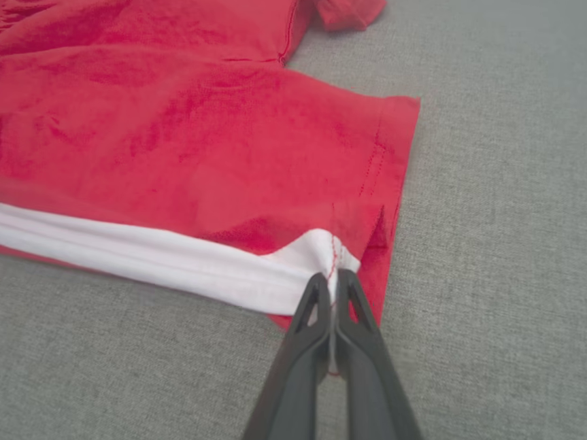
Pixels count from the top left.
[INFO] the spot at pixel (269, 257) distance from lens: 13.1 centimeters
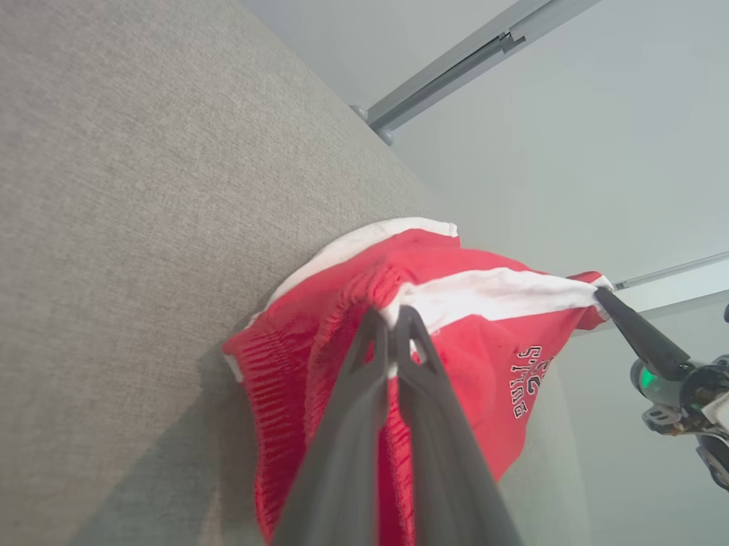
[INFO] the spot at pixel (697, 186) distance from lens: 76.7 centimeters
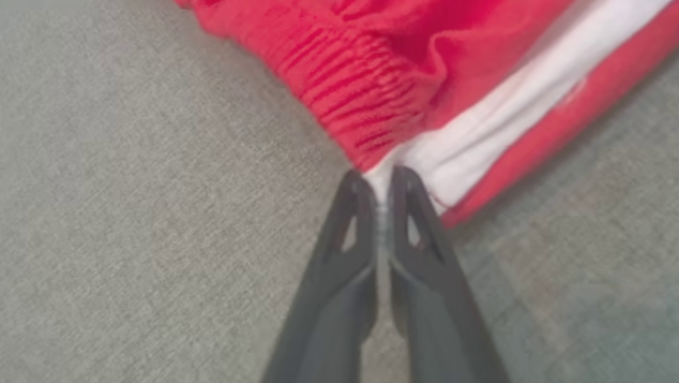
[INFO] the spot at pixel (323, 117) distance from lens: 12.1 centimeters
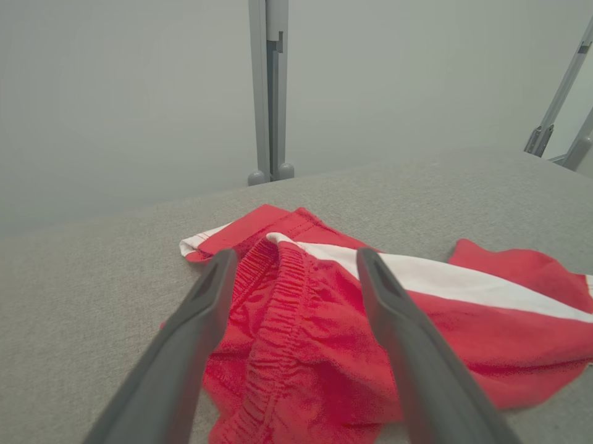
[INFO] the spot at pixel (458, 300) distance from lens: 17.4 centimeters
